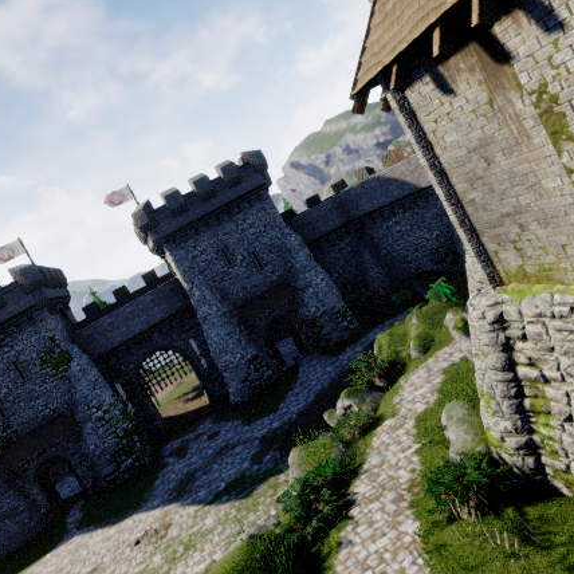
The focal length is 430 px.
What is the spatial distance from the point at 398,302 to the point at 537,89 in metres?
31.4

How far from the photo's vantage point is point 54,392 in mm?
30576

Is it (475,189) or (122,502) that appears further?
(122,502)

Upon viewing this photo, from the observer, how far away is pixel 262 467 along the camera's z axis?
23.3 m

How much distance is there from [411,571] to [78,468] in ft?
93.0

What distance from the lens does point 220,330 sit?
33.7 meters

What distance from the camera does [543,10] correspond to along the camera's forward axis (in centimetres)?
658

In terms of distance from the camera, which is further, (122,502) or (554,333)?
(122,502)

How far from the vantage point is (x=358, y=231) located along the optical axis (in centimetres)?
3943

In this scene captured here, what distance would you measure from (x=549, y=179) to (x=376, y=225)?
100ft

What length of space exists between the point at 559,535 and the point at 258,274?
2776cm

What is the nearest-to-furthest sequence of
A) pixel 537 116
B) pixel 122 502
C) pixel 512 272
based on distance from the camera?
pixel 537 116 → pixel 512 272 → pixel 122 502

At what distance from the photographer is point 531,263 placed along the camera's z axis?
9542 mm

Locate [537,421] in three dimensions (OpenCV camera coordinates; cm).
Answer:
(556, 298, 1068)

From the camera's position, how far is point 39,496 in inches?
1191

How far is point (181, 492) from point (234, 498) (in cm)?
484

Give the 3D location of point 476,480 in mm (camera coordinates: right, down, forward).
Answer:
(4331, 4459, 10988)

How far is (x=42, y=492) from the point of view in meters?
30.7

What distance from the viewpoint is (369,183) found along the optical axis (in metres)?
36.2

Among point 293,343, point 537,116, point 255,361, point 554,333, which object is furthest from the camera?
point 293,343

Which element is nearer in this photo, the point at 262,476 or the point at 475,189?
the point at 475,189

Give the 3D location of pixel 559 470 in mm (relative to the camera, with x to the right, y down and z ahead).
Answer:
(5900, 3955, 10531)

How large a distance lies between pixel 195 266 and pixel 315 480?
2214 centimetres
